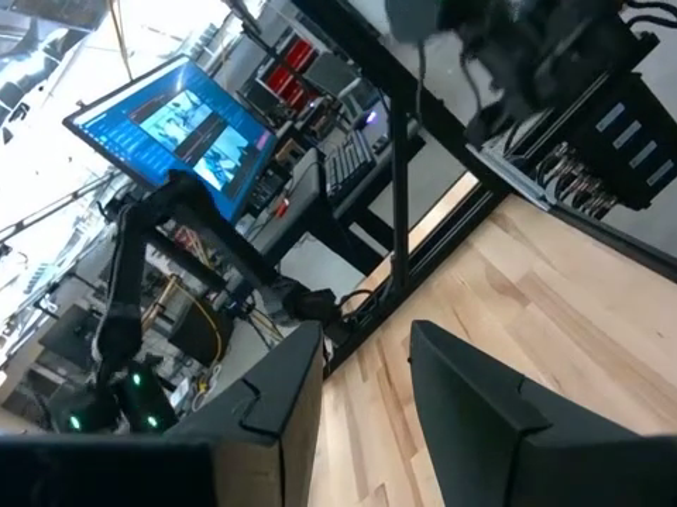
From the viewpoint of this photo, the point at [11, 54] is 11.5ft away.
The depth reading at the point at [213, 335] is 16.6ft.
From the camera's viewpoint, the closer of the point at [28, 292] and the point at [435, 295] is the point at [435, 295].
